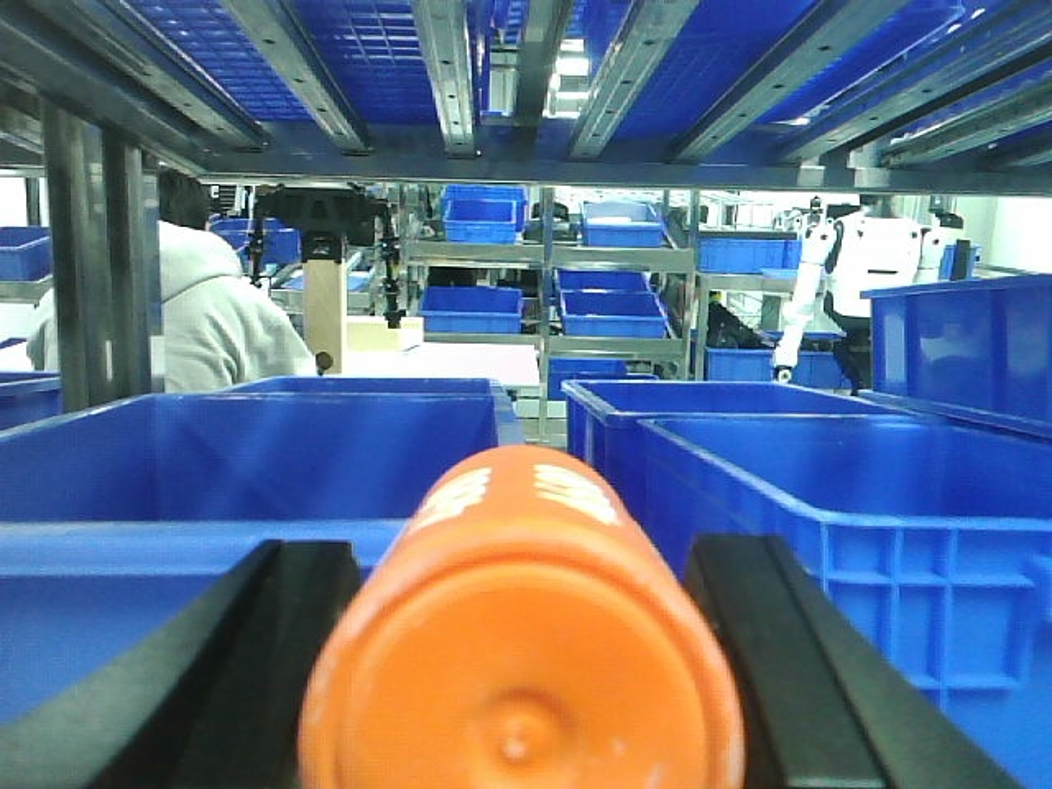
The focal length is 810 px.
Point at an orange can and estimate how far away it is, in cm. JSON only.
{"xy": [523, 648], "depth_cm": 8.1}
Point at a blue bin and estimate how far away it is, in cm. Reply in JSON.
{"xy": [911, 530], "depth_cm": 37.4}
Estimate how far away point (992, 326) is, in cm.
93.3
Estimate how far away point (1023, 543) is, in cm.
38.0
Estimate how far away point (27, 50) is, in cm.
68.2
